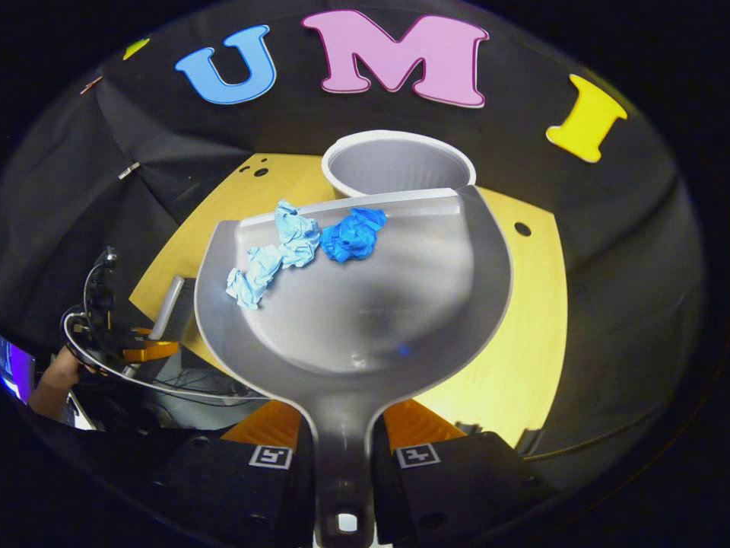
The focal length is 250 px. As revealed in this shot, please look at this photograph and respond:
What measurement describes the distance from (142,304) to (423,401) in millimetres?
748

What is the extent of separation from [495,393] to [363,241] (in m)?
0.398

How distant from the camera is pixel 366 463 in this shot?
0.229 feet

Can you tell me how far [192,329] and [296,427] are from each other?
51.0 cm

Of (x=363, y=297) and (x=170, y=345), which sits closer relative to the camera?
(x=363, y=297)

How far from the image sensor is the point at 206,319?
12.6 cm

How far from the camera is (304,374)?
0.434ft

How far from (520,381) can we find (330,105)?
813 mm

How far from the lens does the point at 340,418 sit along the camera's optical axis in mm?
94

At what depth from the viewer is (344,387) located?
122mm

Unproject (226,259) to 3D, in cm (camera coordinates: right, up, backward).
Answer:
(-10.6, 1.4, -16.5)

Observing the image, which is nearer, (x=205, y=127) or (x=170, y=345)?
(x=170, y=345)

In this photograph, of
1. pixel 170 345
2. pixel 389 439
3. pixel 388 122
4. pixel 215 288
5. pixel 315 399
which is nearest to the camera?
pixel 389 439

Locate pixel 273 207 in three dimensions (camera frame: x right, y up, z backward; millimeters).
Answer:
(-257, 219, -638)

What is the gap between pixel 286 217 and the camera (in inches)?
6.87

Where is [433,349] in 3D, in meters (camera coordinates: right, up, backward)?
(0.041, -0.050, -0.133)

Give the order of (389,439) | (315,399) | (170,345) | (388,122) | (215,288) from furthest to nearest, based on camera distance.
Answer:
(388,122)
(170,345)
(215,288)
(315,399)
(389,439)

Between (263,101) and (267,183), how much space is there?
0.323 metres

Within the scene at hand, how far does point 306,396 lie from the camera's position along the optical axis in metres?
0.108

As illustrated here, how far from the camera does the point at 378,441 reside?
0.077 metres

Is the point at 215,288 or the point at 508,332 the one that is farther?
the point at 508,332

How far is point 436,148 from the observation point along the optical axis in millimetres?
363

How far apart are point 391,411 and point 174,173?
47.35 inches
